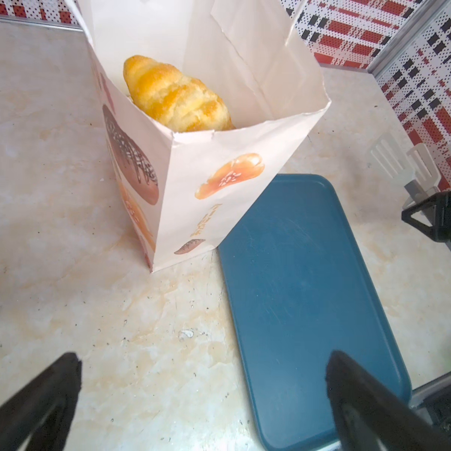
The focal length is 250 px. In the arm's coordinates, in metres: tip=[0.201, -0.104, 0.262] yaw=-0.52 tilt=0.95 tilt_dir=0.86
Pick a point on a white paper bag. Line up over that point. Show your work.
White paper bag: at (191, 179)
Where the gripper would land: (147, 361)
Error right in the picture ≈ 0.001 m
Error up in the picture ≈ 0.102 m
Picture right, in the arm's axes = (cos(yaw), sin(yaw)) = (cos(-0.52), sin(-0.52)) = (0.868, -0.497)
Picture up, in the arm's axes = (-sin(yaw), cos(yaw)) = (0.497, 0.868)
Move = error right · picture right + error up · picture up = 0.001 · (0.868, -0.497) + 0.102 · (0.497, 0.868) = (0.052, 0.088) m
New position = tip + move = (0.201, -0.104) + (0.052, 0.088) = (0.253, -0.016) m
Length of the move = √(0.052² + 0.088²) = 0.102 m
Lined up to begin with (within 0.02 m)? 0.102 ≥ 0.02, so no
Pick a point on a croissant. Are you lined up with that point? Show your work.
Croissant: at (174, 97)
Where the gripper would land: (147, 361)
Error right in the picture ≈ -0.013 m (as if seen from straight overhead; perspective puts the point's pixel right of the landing spot)
Error up in the picture ≈ 0.172 m
Picture right, in the arm's axes = (cos(yaw), sin(yaw)) = (cos(-0.52), sin(-0.52)) = (0.868, -0.497)
Picture up, in the arm's axes = (-sin(yaw), cos(yaw)) = (0.497, 0.868)
Move = error right · picture right + error up · picture up = -0.013 · (0.868, -0.497) + 0.172 · (0.497, 0.868) = (0.074, 0.156) m
New position = tip + move = (0.201, -0.104) + (0.074, 0.156) = (0.275, 0.052) m
Length of the move = √(0.074² + 0.156²) = 0.173 m
Lined up (within 0.02 m)? 0.173 ≥ 0.02, so no
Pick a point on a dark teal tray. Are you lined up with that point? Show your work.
Dark teal tray: at (307, 309)
Where the gripper would land: (147, 361)
Error right in the picture ≈ 0.239 m
Error up in the picture ≈ 0.066 m
Picture right, in the arm's axes = (cos(yaw), sin(yaw)) = (cos(-0.52), sin(-0.52)) = (0.868, -0.497)
Picture up, in the arm's axes = (-sin(yaw), cos(yaw)) = (0.497, 0.868)
Move = error right · picture right + error up · picture up = 0.239 · (0.868, -0.497) + 0.066 · (0.497, 0.868) = (0.240, -0.061) m
New position = tip + move = (0.201, -0.104) + (0.240, -0.061) = (0.441, -0.165) m
Length of the move = √(0.240² + (-0.061)²) = 0.248 m
Lined up (within 0.02 m)? 0.248 ≥ 0.02, so no
